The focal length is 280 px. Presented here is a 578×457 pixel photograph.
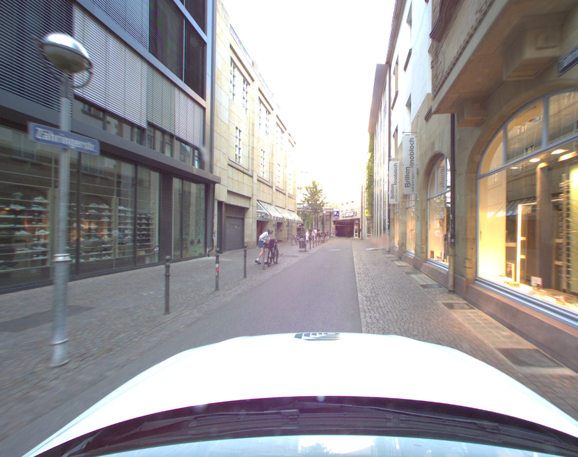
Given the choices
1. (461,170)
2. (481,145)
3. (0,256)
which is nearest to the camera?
(481,145)

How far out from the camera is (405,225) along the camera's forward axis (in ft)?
43.0

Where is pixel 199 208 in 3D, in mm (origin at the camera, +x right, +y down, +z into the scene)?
(-4669, -1034, 15040)

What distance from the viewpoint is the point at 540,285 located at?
13.0 feet

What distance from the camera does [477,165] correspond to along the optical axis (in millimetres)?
5426

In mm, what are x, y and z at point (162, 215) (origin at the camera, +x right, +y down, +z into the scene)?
(-5041, -511, 11634)

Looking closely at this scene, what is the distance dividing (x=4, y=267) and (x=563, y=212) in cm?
1210

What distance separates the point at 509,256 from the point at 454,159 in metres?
2.44

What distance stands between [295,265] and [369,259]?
3870mm

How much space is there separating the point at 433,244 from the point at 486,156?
14.6ft

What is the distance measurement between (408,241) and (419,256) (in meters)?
3.56

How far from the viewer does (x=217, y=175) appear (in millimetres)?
16027

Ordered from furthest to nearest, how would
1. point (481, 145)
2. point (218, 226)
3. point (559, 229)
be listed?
point (218, 226) → point (481, 145) → point (559, 229)

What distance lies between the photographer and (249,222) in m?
21.6

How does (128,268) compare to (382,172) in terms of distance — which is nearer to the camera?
(128,268)

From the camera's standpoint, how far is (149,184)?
11.8m

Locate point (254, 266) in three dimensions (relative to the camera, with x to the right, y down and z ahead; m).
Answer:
(-1.39, 1.56, 11.69)

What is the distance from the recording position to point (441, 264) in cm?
771

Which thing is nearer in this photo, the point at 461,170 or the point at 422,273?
the point at 461,170

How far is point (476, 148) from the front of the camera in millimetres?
5169

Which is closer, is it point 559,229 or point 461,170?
point 559,229

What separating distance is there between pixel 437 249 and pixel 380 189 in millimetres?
15054

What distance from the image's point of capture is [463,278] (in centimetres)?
560
